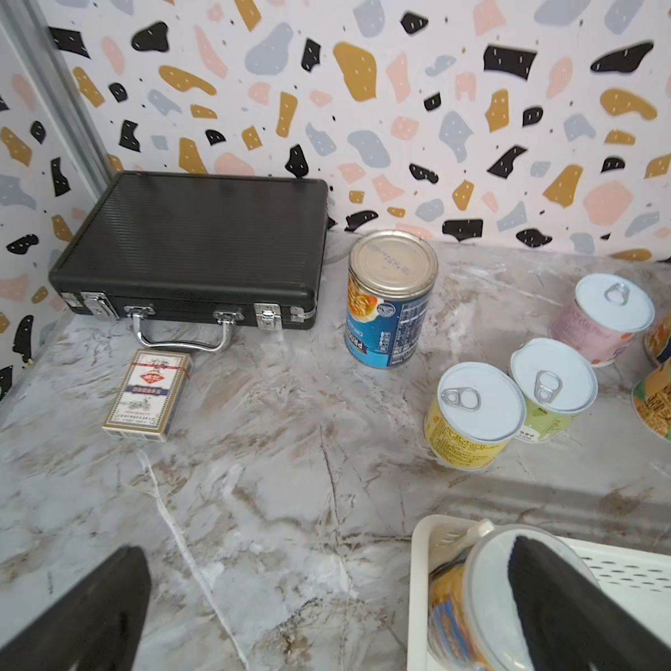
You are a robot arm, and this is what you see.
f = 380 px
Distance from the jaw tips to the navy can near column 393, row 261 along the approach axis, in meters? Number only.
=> 0.288
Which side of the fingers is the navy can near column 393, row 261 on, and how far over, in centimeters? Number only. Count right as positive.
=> 6.1
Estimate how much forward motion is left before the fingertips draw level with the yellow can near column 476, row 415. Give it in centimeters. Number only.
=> 19.9
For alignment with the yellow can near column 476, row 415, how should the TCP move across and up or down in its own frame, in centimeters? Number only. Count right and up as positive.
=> (12.5, -10.5)
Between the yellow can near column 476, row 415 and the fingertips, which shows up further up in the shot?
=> the yellow can near column 476, row 415
